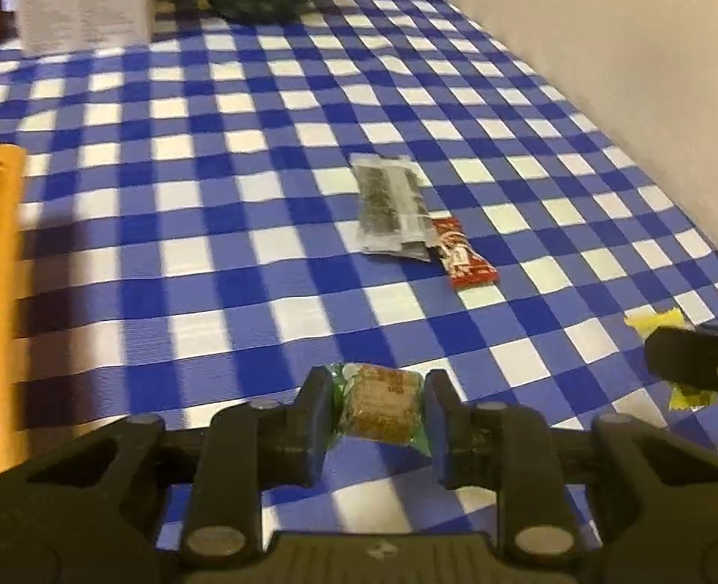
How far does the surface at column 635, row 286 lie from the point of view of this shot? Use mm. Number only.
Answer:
362
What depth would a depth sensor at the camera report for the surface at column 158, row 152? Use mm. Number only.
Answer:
373
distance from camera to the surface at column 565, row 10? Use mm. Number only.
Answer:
512
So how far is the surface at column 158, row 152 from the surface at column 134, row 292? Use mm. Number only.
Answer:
131
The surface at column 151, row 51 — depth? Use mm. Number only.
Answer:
466
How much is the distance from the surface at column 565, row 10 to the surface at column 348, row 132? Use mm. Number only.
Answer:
299
